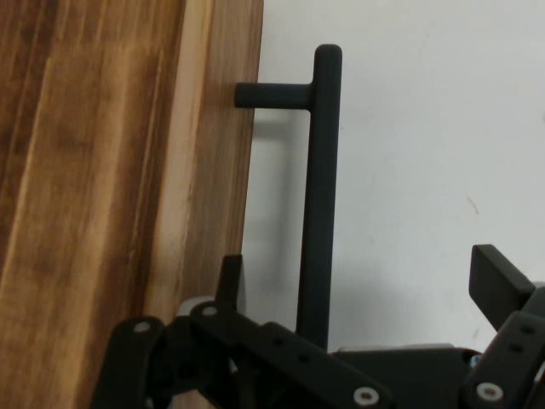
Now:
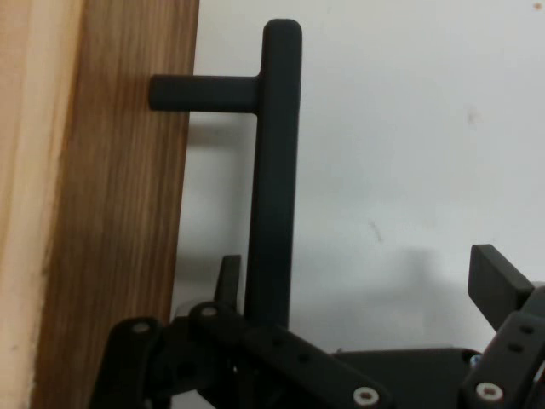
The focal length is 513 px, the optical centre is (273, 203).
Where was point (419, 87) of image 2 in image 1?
[504, 97]
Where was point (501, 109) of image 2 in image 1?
out of view
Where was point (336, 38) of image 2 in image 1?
[437, 59]
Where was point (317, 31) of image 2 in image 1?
[421, 54]
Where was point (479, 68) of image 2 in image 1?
out of view
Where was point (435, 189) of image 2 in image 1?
[518, 176]
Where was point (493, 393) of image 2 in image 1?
on the gripper
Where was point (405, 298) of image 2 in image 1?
hidden
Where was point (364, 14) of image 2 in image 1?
[459, 41]
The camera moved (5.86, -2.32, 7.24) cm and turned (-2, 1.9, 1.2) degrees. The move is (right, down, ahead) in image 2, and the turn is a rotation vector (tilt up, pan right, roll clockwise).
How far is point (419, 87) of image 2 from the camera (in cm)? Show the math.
Match in image 1: (504, 97)
Lens distortion: small
Without the rotation = (504, 97) rotated by (2, -1.9, -1.2) degrees = (483, 75)
Parallax in x = 483 - 419 = 64 px
Pixels from centre = 483 - 273 = 210 px
Depth = (focal length * move right - pixels from centre * move ahead) / parallax = (513 * 5.86 - 210 * 7.24) / 64 = (3006.18 - 1520.4) / 64 = 1485.78 / 64 = 23.2 cm
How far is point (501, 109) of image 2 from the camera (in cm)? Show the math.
Match in image 1: out of view, so can't triangulate
Depth by eye ~ 23.4 cm
